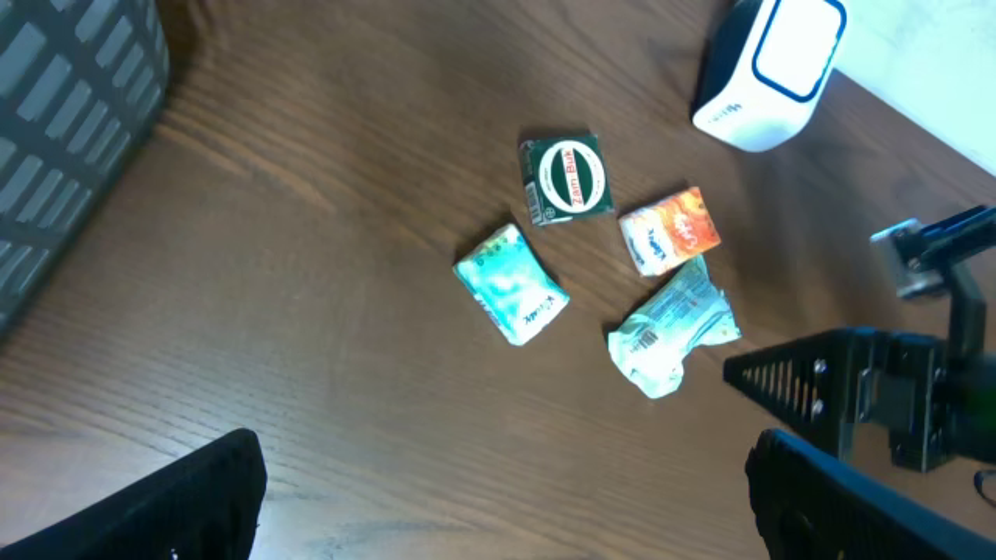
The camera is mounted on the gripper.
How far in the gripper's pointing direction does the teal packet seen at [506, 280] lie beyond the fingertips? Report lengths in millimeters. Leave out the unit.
253

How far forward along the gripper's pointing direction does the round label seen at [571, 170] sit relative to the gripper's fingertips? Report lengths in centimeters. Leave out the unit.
32.0

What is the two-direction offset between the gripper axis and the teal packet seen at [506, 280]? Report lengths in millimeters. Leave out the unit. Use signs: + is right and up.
[+3, -86]

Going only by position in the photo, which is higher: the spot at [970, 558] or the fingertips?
the fingertips

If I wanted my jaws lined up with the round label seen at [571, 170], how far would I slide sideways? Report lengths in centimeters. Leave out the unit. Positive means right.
+5.4

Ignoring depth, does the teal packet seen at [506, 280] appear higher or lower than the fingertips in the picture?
higher

